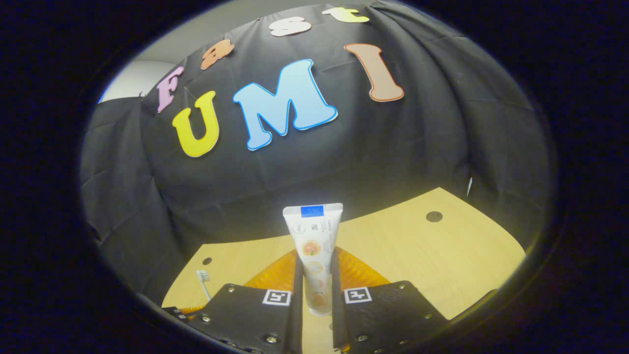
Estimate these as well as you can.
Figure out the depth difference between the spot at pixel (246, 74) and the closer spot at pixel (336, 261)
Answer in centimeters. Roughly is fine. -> That's about 37 centimetres.
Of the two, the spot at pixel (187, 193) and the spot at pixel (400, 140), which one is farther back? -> The spot at pixel (187, 193) is further away.
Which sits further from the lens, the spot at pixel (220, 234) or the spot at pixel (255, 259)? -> The farther one is the spot at pixel (220, 234).
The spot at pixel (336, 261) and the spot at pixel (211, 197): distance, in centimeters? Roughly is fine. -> I'd say 72 centimetres.
